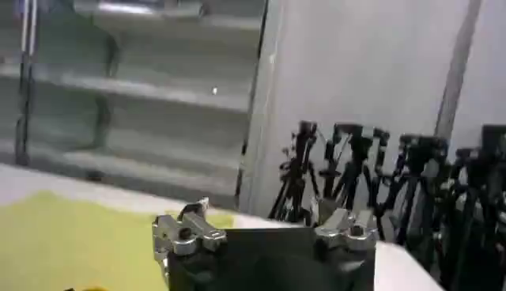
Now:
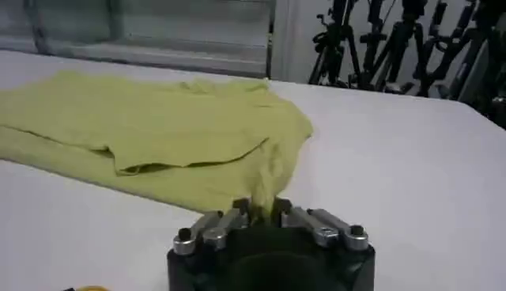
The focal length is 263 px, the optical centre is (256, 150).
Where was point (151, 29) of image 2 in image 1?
[134, 141]
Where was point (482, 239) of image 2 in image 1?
out of view
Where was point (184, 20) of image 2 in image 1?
[166, 138]
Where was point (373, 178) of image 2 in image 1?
out of view
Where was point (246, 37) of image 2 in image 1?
[220, 158]
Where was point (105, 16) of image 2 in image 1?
[93, 126]
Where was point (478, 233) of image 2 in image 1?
out of view
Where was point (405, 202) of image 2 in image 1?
out of view
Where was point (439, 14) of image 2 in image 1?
[381, 158]
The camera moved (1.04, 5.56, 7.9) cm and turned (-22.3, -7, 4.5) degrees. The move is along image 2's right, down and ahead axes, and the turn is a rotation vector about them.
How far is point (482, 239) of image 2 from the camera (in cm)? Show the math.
Same point in image 1: out of view, so can't triangulate
Depth ≈ 19.8 cm
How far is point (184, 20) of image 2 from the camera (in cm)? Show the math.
Same point in image 1: (166, 138)
Lens distortion: small
Without the rotation = (166, 138) rotated by (22.3, 7, -4.5) degrees = (189, 37)
Parallax in y = 37 − 20 = 17 px
Pixels from centre = 37 − 150 = -113 px
Depth = (focal length × move down − pixels from centre × move ahead) ÷ parallax = (263 × 5.56 − (-113) × 7.9) ÷ 17 = (1462.28 − (-892.7)) ÷ 17 = 2354.98 ÷ 17 = 138.5 cm
